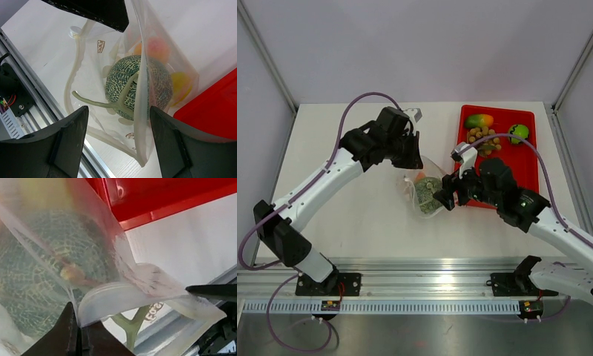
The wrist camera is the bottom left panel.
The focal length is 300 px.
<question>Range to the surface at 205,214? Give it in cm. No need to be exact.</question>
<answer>50 cm</answer>
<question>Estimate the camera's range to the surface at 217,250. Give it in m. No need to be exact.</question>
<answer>0.52 m</answer>
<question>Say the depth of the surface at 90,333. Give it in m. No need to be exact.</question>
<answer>0.10 m</answer>
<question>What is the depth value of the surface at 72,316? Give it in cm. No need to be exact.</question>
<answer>12 cm</answer>
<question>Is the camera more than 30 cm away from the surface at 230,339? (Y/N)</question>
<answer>Y</answer>
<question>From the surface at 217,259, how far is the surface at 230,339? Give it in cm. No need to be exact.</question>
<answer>15 cm</answer>
